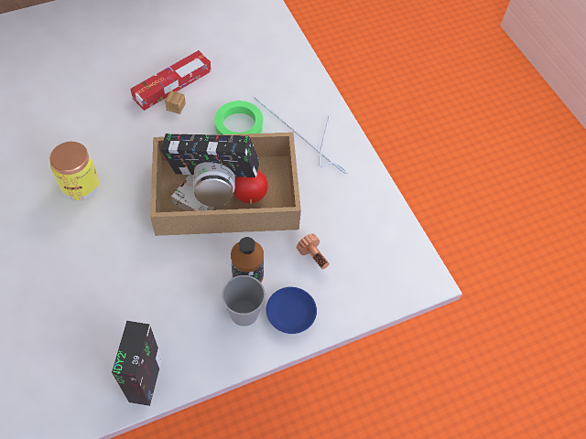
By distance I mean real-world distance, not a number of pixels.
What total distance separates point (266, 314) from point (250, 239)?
0.508 ft

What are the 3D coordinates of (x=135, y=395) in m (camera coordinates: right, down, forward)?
(-0.274, 0.306, 1.156)

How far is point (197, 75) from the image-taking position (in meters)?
1.598

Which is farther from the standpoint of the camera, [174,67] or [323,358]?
[323,358]

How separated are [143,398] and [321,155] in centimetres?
65.9

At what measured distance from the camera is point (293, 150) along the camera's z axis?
1420mm

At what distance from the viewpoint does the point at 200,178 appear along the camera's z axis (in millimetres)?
1333

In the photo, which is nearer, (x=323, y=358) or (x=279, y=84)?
(x=279, y=84)

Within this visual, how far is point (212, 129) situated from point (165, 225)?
29.5 cm

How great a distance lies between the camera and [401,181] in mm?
2306

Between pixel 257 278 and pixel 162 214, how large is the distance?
22.9 cm

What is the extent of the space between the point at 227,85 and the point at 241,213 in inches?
16.35

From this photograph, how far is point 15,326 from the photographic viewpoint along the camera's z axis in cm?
126.7

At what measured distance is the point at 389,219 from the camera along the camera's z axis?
4.697 ft

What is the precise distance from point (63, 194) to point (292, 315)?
0.555m

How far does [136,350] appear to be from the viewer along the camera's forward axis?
1.078 m

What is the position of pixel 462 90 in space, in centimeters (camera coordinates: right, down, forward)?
(63.7, -48.6, 253.5)

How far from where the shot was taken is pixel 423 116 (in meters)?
2.460

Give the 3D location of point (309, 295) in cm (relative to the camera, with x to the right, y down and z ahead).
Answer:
(3.1, 14.9, 131.0)

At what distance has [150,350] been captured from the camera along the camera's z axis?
1.139 meters
